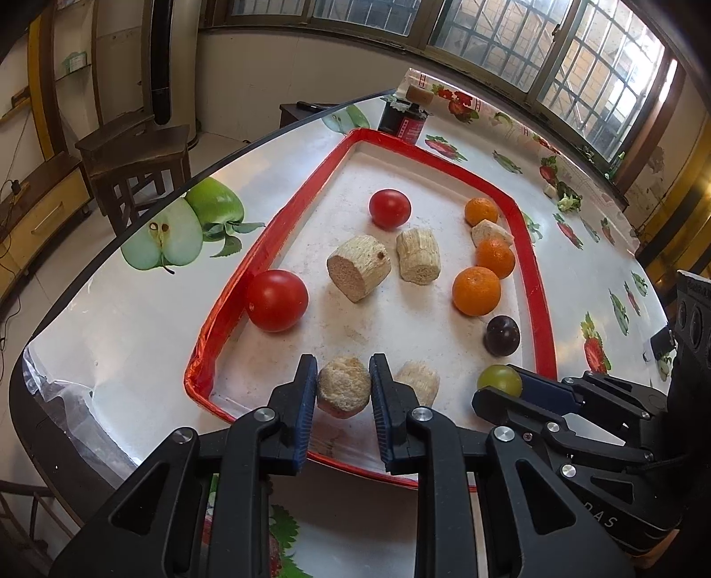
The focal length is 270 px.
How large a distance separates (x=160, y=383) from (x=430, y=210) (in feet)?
0.841

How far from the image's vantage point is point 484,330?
0.587ft

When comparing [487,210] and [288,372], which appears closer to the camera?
[288,372]

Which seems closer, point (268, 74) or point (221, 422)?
point (221, 422)

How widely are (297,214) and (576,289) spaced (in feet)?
1.139

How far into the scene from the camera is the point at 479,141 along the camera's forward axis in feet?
1.559

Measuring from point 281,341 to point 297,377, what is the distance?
4.5 cm

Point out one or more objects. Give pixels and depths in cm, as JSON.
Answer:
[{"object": "red tray", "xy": [536, 285], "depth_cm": 19.2}, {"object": "pale chunk", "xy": [343, 392], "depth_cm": 10.8}]

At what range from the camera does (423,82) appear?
41.0 centimetres

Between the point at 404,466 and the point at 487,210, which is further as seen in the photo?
the point at 487,210

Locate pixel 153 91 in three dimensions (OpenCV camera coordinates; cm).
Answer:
(-111.7, -119.1, 100.4)

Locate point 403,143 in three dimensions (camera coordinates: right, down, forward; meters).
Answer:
(0.069, -0.163, 0.266)

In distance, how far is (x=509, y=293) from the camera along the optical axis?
209mm

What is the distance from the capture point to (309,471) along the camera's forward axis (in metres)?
0.109

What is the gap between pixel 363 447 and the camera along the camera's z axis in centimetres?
12.0

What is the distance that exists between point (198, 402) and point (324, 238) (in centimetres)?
13.9

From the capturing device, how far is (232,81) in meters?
1.267

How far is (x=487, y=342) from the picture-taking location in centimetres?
16.7
